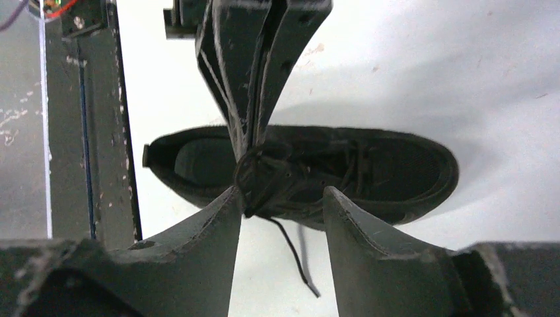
| the point at <268, 17> depth estimate | 126 mm. |
| distance camera to the point at <358, 279> | 80 mm. |
| the shoe at <384, 172> distance from lens | 236 mm. |
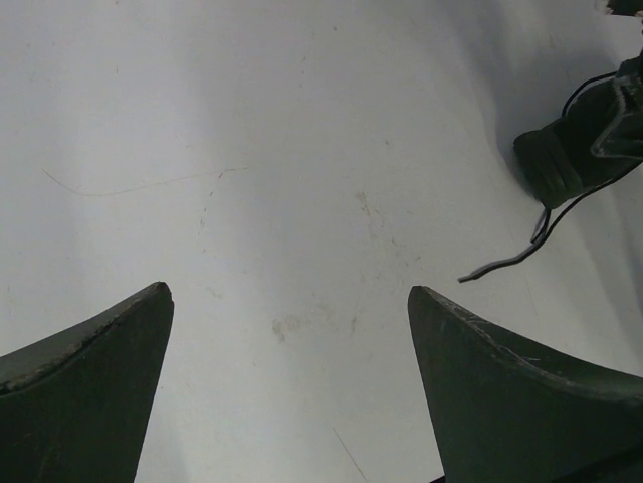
| the point at <229, 221> depth estimate | 368 mm. |
| distance camera to the black shoe at <557, 166> | 465 mm. |
| the scuffed counter at <165, 121> distance from lens | 365 mm. |
